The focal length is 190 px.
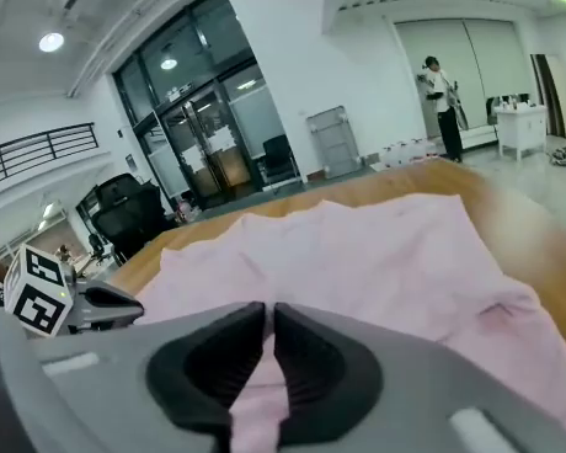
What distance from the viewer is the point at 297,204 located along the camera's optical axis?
1.503 ft

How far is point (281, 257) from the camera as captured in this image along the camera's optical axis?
0.280 meters

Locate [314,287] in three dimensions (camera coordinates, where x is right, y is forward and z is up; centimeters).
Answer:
(3.6, 20.5, -6.9)

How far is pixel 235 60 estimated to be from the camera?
2675 millimetres

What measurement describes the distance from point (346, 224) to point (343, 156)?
3.060 m

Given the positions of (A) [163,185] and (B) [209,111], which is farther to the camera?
(A) [163,185]

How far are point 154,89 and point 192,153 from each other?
1948 mm

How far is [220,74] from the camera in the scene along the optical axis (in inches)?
111.31

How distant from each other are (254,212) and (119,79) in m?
6.159

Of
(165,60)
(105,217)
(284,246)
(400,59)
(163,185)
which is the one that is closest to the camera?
(284,246)

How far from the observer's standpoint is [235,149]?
3607 mm

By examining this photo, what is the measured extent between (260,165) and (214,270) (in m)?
3.724

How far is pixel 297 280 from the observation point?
227 mm

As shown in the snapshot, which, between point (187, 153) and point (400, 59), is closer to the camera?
point (400, 59)

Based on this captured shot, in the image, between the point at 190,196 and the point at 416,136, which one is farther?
the point at 190,196

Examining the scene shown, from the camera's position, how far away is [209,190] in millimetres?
4162

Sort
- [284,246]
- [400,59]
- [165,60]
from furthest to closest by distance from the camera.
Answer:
1. [165,60]
2. [400,59]
3. [284,246]

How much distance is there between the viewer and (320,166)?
3211mm

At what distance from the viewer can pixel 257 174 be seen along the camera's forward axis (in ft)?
12.510

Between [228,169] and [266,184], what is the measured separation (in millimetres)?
919

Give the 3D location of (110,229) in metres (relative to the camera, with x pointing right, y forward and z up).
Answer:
(-1.187, 0.984, -0.043)

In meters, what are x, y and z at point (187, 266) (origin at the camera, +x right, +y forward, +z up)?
(-0.175, 0.317, -0.077)

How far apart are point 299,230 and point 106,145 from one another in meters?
6.179
